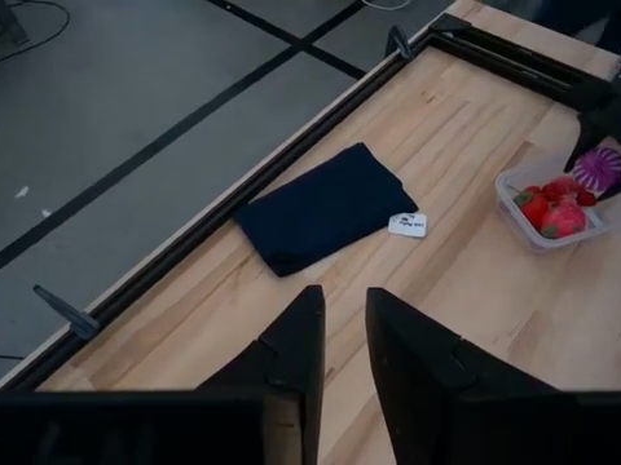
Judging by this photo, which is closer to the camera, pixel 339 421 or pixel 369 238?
pixel 339 421

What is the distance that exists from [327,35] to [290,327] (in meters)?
2.483

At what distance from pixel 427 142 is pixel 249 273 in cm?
35.4

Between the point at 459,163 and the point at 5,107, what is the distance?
221.0cm

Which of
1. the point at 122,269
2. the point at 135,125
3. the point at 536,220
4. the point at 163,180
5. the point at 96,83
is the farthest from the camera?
the point at 96,83

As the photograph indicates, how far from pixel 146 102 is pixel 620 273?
6.577 ft

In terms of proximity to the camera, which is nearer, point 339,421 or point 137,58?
point 339,421

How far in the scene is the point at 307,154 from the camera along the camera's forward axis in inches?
26.03

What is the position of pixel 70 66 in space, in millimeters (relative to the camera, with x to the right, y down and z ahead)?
(-1250, -866, 2159)

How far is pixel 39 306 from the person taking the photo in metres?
1.423

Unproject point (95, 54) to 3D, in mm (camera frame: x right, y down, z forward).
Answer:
(-1149, -949, 2215)

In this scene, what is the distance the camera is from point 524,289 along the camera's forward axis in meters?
0.534

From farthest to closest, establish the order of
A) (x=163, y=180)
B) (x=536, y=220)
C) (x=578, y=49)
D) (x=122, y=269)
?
(x=163, y=180) → (x=122, y=269) → (x=578, y=49) → (x=536, y=220)

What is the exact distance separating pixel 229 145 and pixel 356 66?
0.812 metres

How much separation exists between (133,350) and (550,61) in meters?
0.826

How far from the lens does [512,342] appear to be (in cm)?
49.7

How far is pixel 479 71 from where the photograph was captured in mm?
767

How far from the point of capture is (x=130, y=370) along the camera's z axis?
0.484m

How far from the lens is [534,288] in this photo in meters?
0.535

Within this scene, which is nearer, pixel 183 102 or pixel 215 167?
pixel 215 167

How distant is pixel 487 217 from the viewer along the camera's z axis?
593 mm

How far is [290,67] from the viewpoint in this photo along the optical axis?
214.8 cm

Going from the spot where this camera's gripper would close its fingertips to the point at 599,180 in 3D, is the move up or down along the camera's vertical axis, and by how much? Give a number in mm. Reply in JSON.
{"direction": "up", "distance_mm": 90}

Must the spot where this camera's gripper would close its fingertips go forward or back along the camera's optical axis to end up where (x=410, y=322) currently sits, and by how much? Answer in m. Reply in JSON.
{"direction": "back", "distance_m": 0.027}

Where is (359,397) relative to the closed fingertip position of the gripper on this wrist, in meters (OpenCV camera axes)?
(0.045, 0.164, 0.357)

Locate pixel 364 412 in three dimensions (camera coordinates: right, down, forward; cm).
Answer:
(5.9, 19.9, 45.8)

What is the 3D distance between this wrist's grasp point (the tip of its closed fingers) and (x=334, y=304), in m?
0.424
